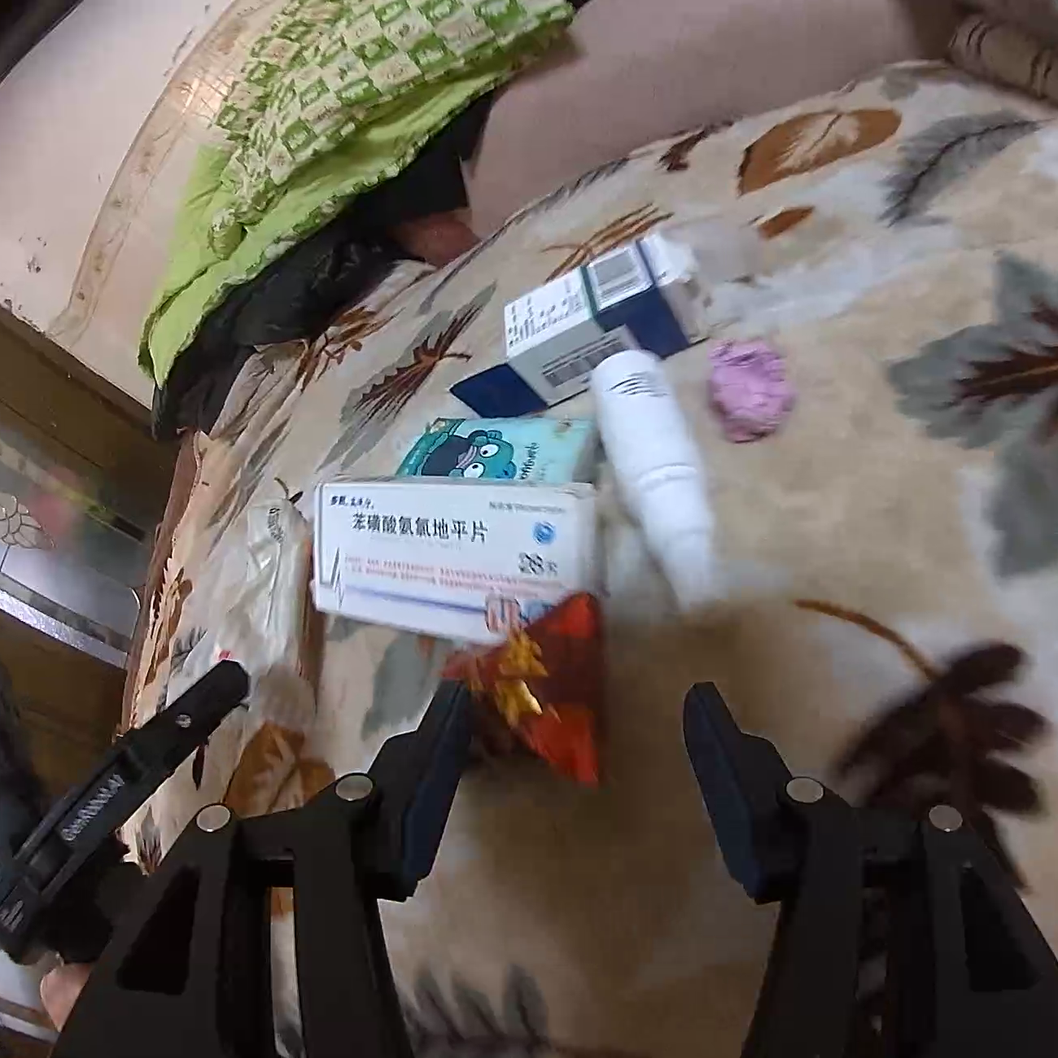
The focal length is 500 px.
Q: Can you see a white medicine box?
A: yep
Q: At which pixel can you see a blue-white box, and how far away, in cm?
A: (x=602, y=318), 17.1 centimetres
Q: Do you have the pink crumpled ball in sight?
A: yep
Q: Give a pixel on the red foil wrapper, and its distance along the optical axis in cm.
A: (x=552, y=692), 10.9 centimetres
